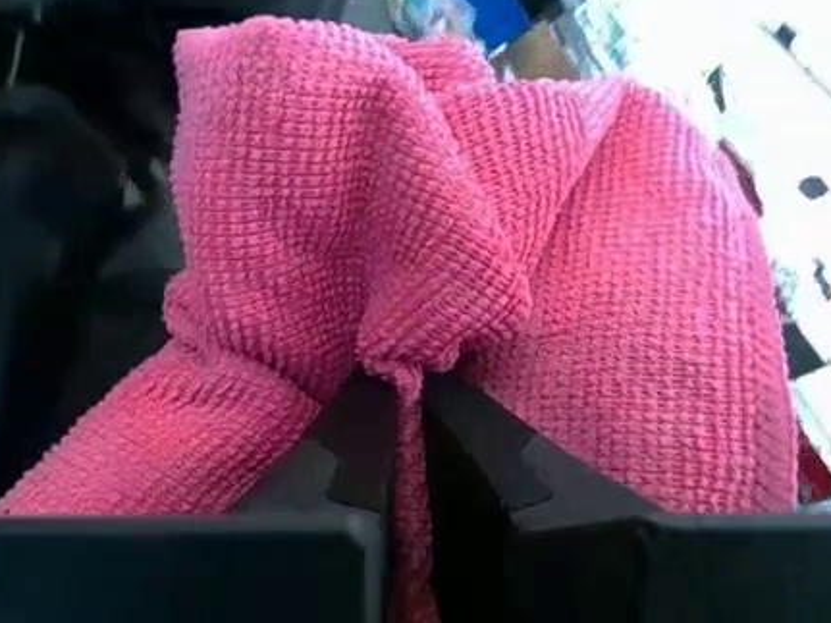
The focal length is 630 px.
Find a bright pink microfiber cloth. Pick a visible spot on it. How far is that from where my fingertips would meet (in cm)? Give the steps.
Where the fingertips would meet: at (406, 384), depth ≈ 10.9 cm
Bright pink microfiber cloth: at (504, 276), depth ≈ 9.0 cm
Forward = object depth - fingertip depth = 9.0 - 10.9 = -1.9 cm
Right of the fingertips ≈ 1.2 cm
Down from the fingertips ≈ -1.9 cm
Total distance = √(forward² + right² + down²) = √((-1.9)² + 1.2² + (-1.9)²) = 2.9 cm
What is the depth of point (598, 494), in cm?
6.0
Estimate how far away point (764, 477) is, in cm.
8.7
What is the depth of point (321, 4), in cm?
14.8
